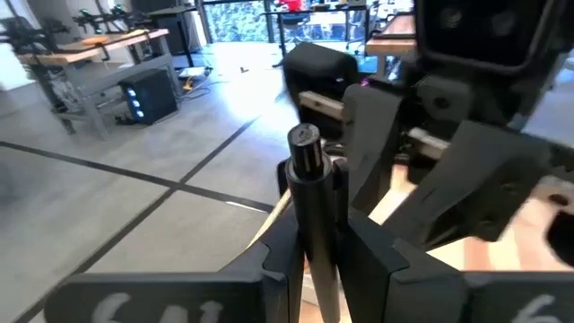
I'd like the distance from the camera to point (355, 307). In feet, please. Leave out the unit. 0.3
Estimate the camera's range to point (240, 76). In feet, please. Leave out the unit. 14.0
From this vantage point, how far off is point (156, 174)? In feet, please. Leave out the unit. 7.7
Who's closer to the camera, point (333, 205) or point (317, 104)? point (333, 205)
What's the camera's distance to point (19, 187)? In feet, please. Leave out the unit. 7.9
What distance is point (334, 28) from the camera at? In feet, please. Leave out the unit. 14.7
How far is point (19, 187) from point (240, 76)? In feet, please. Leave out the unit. 9.3
